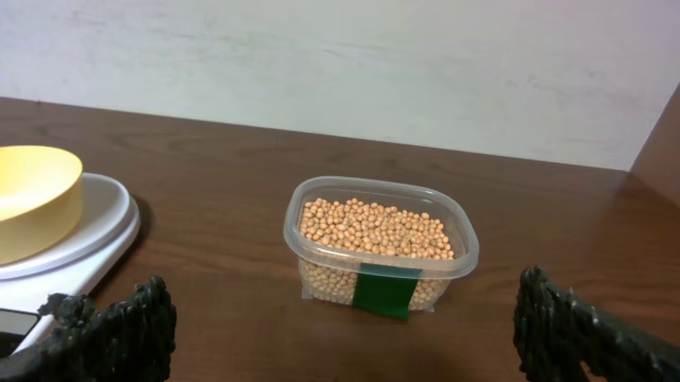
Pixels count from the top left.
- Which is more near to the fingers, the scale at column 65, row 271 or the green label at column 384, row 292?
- The green label.
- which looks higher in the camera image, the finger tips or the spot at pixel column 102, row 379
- The finger tips.
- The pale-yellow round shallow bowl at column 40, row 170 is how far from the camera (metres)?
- Approx. 0.300 meters.
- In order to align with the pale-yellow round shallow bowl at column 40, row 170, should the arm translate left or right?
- Left.
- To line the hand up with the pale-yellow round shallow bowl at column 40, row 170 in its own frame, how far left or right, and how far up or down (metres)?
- Left by 0.261 meters, then down by 0.038 meters.
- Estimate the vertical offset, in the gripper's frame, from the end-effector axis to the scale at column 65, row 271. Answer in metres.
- Down by 0.095 meters.
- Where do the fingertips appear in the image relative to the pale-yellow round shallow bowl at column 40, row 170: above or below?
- Below.
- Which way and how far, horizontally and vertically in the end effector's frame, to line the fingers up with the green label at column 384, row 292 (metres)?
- Right by 0.037 meters, then down by 0.118 meters.
